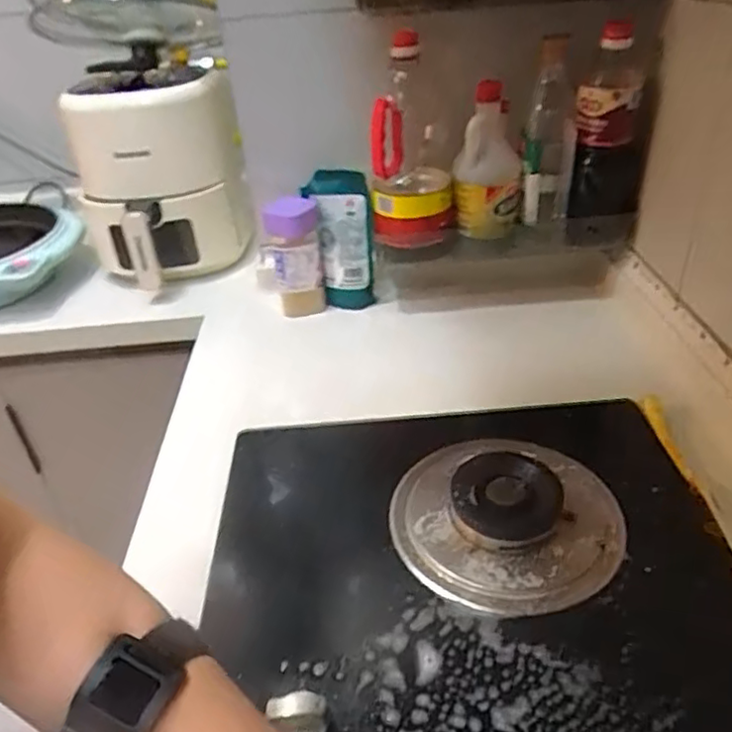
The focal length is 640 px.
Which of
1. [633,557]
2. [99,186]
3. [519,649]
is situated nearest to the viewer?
[519,649]

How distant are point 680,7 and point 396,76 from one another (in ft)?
1.017

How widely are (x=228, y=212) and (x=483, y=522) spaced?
681 millimetres

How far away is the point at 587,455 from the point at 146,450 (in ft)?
2.368

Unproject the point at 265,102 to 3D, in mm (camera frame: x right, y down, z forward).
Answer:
(-137, -360, 880)

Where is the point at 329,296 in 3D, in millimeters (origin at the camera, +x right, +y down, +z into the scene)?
(-53, -101, 935)

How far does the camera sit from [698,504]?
1.872 ft

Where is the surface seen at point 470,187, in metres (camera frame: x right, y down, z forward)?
(0.128, -0.219, 0.792)

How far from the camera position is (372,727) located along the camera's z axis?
438 millimetres

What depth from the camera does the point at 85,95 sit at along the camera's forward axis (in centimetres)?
92.9

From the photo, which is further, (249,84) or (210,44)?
(210,44)

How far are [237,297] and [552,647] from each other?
2.250 ft

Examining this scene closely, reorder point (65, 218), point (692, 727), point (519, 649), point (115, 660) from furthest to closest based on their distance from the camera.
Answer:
1. point (65, 218)
2. point (519, 649)
3. point (692, 727)
4. point (115, 660)

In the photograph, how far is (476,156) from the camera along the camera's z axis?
76.1cm

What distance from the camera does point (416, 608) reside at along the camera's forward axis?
511 millimetres

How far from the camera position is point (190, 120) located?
93.1 cm

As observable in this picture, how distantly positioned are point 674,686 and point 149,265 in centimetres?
81.0

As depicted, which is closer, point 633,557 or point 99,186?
point 633,557

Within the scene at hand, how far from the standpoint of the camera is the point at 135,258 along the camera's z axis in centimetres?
93.7

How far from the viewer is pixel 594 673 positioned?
1.494ft

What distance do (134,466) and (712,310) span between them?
38.71 inches

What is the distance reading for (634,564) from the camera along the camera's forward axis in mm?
529

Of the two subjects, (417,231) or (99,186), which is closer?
(417,231)
